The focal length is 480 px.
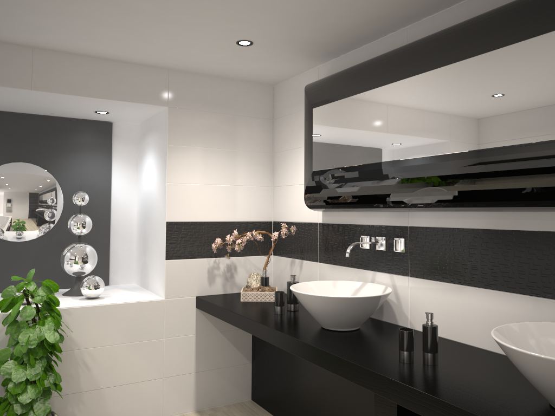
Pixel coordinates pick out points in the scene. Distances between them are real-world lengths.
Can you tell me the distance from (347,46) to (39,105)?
2.26m

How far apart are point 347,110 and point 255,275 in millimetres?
1466

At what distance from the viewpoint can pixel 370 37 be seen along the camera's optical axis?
288 centimetres

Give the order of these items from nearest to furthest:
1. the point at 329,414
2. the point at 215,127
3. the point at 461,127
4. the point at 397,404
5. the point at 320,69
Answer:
the point at 397,404, the point at 461,127, the point at 329,414, the point at 320,69, the point at 215,127

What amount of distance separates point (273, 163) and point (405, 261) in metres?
1.62

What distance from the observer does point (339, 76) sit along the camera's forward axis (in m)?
2.88

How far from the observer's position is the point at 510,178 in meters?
1.88

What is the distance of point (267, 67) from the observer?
349 cm

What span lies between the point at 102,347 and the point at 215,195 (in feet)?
4.34

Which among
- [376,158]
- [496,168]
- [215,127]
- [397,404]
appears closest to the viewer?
[397,404]

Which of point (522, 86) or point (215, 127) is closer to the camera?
point (522, 86)

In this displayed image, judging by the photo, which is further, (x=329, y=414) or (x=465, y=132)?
(x=329, y=414)

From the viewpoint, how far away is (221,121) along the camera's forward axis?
3738 mm

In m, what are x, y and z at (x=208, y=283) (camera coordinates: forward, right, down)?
(3.64, -0.52, 0.69)

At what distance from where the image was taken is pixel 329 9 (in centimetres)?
249

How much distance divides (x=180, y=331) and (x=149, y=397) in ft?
1.59

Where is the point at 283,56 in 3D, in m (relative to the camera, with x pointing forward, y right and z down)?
(3.24, 0.04, -0.92)

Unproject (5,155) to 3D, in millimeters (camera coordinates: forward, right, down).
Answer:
(3700, -2097, -281)

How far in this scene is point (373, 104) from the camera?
8.34 feet

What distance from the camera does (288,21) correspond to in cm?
265

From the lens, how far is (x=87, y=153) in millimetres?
4006

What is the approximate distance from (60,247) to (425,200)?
2.94 metres

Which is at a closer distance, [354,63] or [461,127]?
[461,127]
